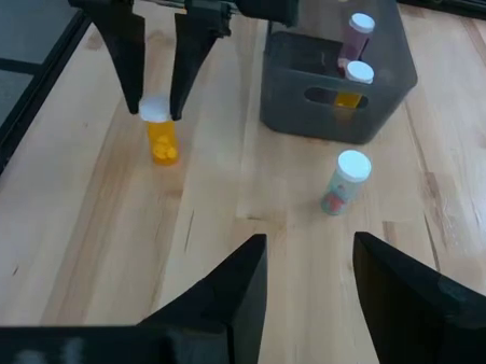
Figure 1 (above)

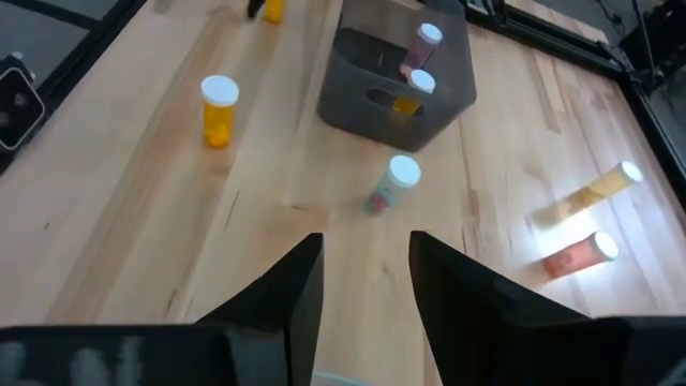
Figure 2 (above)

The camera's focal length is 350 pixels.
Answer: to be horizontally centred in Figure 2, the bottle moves right.
